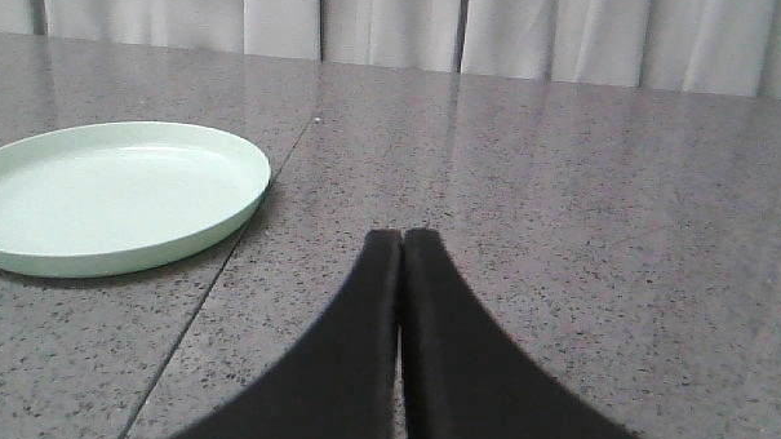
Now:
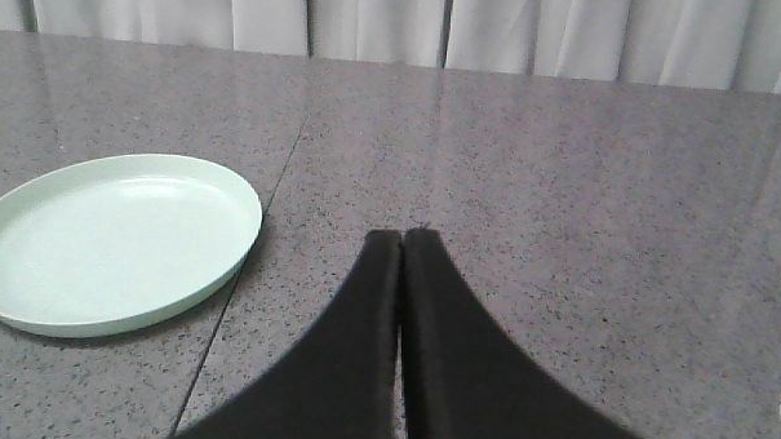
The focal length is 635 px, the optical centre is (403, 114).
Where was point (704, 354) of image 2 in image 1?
[764, 312]
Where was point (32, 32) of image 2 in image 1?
[42, 35]
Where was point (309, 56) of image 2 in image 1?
[321, 60]
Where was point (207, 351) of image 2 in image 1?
[206, 296]
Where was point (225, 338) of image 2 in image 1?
[226, 285]
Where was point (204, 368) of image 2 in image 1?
[202, 311]
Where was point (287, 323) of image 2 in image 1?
[295, 273]
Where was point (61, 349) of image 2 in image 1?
[43, 289]
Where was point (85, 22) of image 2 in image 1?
[96, 27]
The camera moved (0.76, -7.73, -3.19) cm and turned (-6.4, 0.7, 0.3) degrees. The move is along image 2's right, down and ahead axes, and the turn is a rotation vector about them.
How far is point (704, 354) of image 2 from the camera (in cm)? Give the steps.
Match in image 1: (764, 312)
Lens distortion: small
Without the rotation = (764, 312) rotated by (6.4, -0.7, -0.3) degrees = (745, 234)
Parallax in y = 234 - 354 = -120 px
Pixels from centre = 234 - 114 = 120 px
Depth = (focal length · move down - pixels from centre · move ahead) / parallax = (635 · (-7.73) - 120 · (-3.19)) / (-120) = (-4908.55 - (-382.8)) / (-120) = -4525.75 / (-120) = 37.7 cm
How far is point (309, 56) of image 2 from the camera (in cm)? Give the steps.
Match in image 1: (321, 60)
Lens distortion: small
Without the rotation = (321, 60) rotated by (6.4, -0.7, -0.3) degrees = (311, -12)
Parallax in y = -12 - 56 = -68 px
Pixels from centre = -12 - 114 = -126 px
Depth = (focal length · move down - pixels from centre · move ahead) / parallax = (635 · (-7.73) - (-126) · (-3.19)) / (-68) = (-4908.55 - 401.94) / (-68) = -5310.49 / (-68) = 78.1 cm
